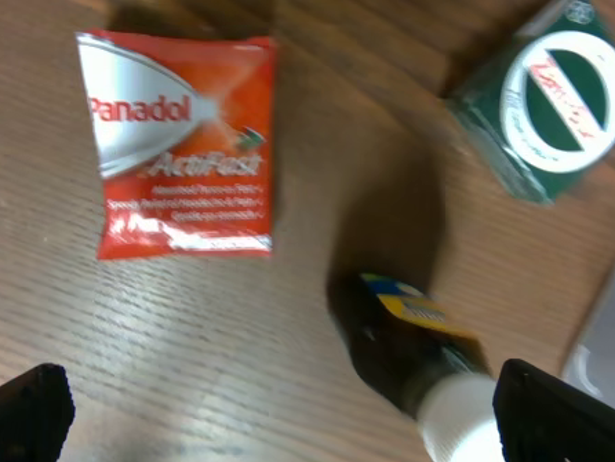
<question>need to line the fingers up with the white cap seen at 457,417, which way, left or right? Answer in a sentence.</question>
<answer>The lateral correction needed for the white cap seen at 457,417 is to the right.</answer>
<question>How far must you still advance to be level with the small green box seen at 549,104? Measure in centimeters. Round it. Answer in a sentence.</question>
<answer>In the pointing direction, the distance still to close between the jaws and the small green box seen at 549,104 is 12 cm.</answer>
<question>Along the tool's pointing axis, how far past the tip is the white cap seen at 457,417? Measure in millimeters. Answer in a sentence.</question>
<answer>Along where the gripper points, the separation between its tips and the white cap seen at 457,417 is 16 mm.</answer>
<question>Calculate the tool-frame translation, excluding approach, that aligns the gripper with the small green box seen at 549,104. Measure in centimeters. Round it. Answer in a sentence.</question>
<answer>To line the gripper up with the small green box seen at 549,104 in its own frame, it should move 12 cm to the right and 4 cm up.</answer>
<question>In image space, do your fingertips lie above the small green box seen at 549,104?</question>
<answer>No.</answer>
